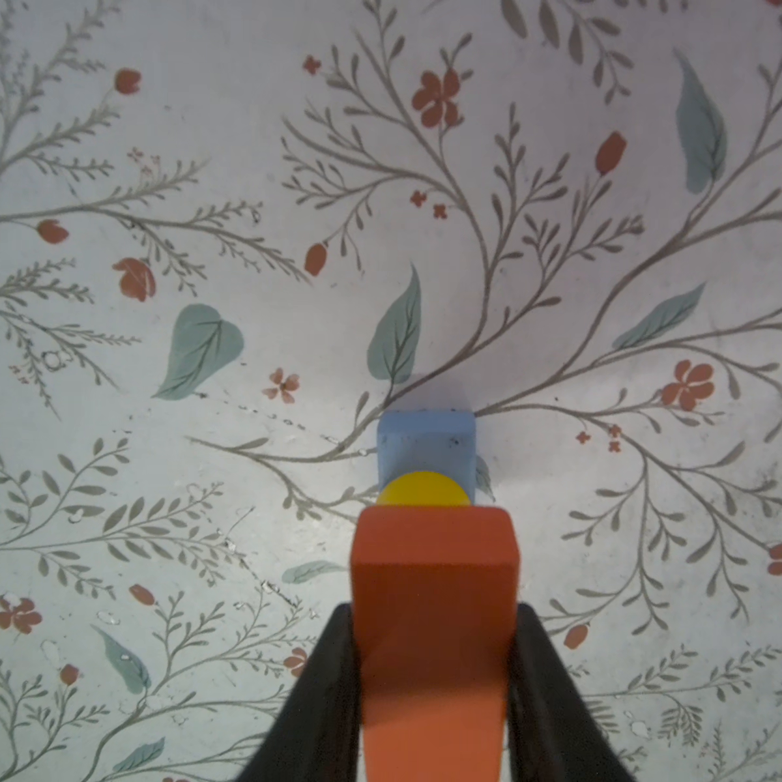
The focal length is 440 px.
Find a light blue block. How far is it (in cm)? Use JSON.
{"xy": [428, 438], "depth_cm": 12.4}
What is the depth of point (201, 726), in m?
0.174
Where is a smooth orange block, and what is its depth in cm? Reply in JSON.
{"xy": [433, 558], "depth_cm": 7.5}
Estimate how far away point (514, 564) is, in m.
0.074
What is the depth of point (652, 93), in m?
0.113
